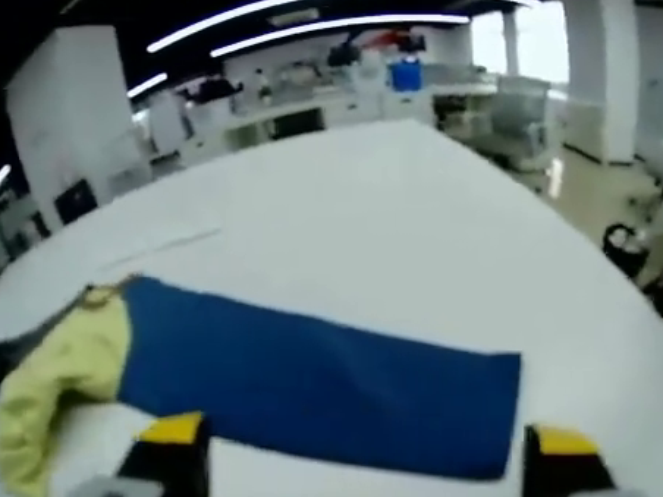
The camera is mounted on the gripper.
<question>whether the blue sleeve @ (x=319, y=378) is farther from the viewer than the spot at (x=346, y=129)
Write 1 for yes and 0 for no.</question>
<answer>0</answer>
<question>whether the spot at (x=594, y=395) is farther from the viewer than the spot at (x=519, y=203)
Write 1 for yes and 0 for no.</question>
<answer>0</answer>
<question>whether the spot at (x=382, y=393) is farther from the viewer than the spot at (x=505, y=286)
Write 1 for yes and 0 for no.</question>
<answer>0</answer>
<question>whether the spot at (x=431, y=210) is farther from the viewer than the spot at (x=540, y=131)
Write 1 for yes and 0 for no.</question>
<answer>0</answer>
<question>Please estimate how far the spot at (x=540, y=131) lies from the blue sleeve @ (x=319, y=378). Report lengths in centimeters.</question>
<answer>231.0cm</answer>
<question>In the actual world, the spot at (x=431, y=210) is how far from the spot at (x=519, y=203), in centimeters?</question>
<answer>12.4cm</answer>
